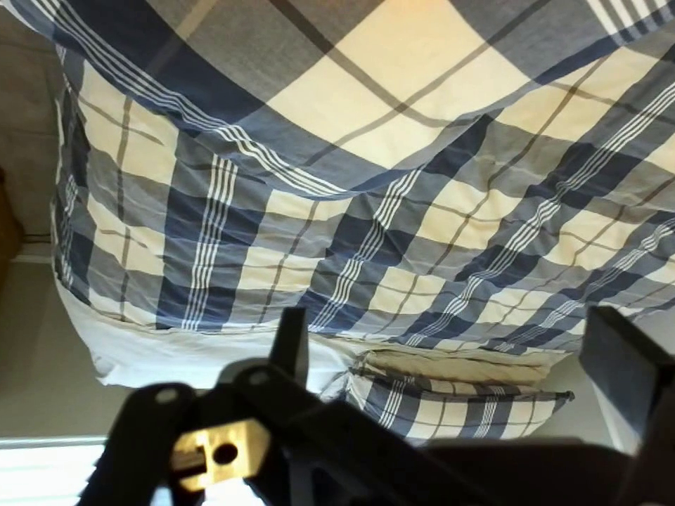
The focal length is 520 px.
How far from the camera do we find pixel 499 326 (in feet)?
4.573

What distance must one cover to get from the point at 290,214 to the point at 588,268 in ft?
2.354

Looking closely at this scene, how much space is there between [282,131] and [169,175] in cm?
40.0

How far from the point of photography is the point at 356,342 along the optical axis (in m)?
1.450

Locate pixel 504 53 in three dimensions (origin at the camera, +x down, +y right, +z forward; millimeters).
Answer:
(-144, 121, 369)

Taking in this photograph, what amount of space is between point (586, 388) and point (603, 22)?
1.705 metres

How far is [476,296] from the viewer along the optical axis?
1.244m

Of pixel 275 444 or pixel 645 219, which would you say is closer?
pixel 275 444

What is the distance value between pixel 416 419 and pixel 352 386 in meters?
0.217

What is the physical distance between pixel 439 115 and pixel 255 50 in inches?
6.38

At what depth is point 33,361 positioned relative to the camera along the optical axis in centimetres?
180.5

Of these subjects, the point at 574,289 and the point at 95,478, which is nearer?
the point at 95,478

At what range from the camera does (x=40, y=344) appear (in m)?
1.843

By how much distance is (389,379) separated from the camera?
4.946ft

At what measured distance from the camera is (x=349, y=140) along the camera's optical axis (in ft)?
1.498

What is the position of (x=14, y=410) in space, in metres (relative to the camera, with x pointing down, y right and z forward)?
(0.517, -1.055, 1.718)

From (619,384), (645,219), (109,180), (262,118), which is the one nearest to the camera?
(619,384)

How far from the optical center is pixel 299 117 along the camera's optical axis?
427 mm

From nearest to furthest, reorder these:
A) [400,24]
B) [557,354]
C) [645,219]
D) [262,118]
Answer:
[400,24] < [262,118] < [645,219] < [557,354]

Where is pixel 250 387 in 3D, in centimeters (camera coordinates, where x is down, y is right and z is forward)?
(2.9, -1.9, 11.2)

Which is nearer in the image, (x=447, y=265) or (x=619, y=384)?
(x=619, y=384)

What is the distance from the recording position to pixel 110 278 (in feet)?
3.554

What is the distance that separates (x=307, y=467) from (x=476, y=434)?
67.13 inches
